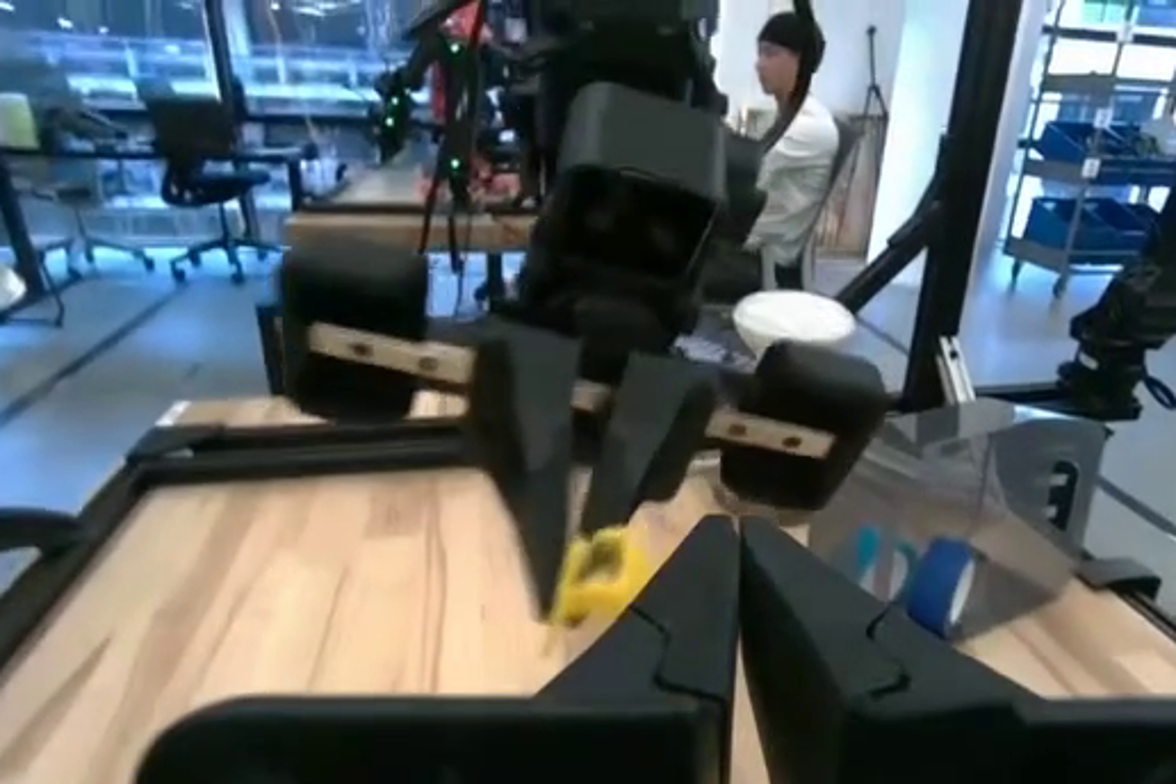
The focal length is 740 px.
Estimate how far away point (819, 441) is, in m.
0.251
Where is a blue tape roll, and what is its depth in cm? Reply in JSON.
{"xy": [942, 580], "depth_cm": 46.3}
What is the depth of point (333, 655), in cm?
44.8
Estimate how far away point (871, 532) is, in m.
0.449
